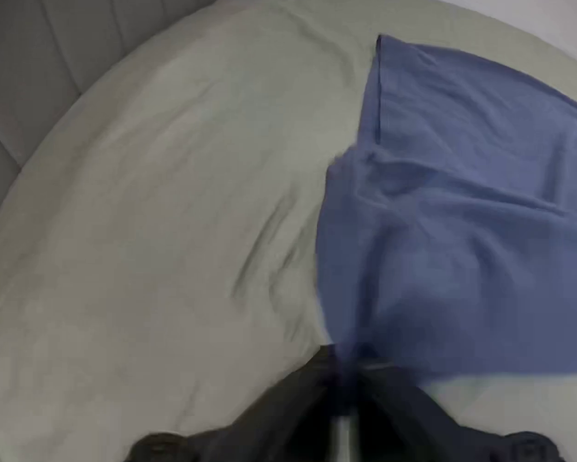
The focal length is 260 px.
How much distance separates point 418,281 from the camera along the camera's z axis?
0.405ft

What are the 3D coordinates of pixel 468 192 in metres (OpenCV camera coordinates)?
(0.115, -0.027, 0.142)

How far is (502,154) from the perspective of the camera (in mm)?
154

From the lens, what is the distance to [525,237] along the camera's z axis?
122mm

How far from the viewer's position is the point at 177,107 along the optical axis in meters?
0.224

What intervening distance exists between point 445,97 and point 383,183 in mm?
132

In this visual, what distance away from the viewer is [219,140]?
0.187 meters

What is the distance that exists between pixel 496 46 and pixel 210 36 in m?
0.498

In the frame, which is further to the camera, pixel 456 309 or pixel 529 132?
pixel 529 132

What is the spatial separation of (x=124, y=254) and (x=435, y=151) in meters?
0.217

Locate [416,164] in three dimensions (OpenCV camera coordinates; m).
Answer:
(0.081, -0.044, 0.151)

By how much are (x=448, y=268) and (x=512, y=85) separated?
0.921 feet

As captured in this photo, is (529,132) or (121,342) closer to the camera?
(121,342)

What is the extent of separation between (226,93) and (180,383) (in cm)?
22.8

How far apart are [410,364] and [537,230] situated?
127 mm

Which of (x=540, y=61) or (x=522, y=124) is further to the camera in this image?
(x=540, y=61)

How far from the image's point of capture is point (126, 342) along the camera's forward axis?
0.120m

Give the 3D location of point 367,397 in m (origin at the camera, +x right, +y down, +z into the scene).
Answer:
(0.025, 0.057, 0.075)

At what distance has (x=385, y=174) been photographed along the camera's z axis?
154 mm

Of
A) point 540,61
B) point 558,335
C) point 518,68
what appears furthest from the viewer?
point 540,61

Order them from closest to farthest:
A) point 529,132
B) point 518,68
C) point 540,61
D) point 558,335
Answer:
point 558,335, point 529,132, point 518,68, point 540,61

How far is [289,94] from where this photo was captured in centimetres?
20.8

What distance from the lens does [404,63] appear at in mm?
229
